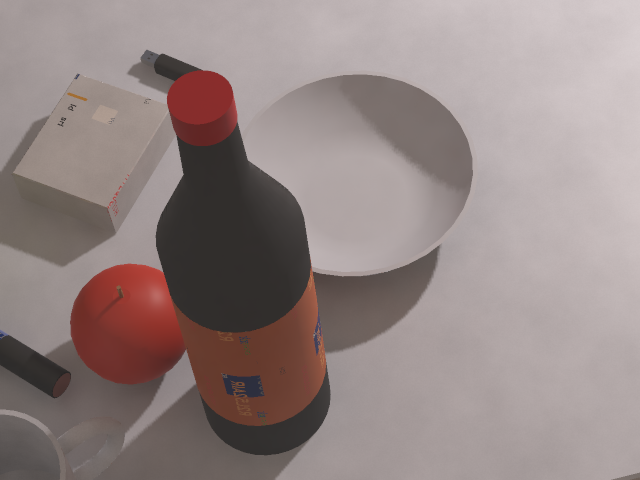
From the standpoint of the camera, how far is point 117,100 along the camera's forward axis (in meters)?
1.115

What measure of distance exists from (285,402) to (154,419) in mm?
106

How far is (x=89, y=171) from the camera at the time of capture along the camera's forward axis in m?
1.087

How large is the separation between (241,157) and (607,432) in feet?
1.048

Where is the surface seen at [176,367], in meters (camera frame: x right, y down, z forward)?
(-0.087, 0.077, 1.043)

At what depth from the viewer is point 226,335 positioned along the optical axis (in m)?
0.884

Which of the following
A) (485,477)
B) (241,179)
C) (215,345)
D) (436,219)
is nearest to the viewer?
(241,179)

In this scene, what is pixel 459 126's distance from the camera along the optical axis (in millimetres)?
1078

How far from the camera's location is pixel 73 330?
1.008 metres

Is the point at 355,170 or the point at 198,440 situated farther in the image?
the point at 355,170

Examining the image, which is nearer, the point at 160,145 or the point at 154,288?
the point at 154,288

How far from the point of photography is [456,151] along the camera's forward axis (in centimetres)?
108.1

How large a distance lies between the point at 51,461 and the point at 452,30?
1.319ft

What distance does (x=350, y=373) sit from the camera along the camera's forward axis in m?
1.032

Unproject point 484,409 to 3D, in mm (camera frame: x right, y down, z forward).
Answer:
(97, 100, 1013)

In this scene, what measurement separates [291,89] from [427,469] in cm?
26.4

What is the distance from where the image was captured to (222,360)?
910 mm
